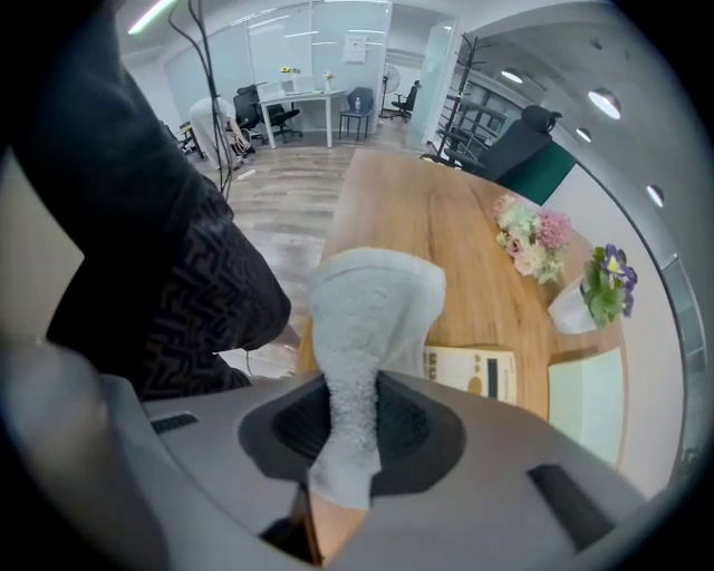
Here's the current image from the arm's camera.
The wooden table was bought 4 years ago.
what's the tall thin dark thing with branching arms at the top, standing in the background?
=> It looks like a coat stand.
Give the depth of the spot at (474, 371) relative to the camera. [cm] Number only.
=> 15
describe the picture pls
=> A fisheye gripper view of an office, with a white towel held over a wooden table that has flowers and a potted plant on it, and someone in dark clothes on the left.
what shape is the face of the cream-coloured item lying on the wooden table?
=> It's rectangular.
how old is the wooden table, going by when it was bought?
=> 4 years
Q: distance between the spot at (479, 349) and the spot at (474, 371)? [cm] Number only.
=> 3
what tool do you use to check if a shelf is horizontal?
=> a spirit level
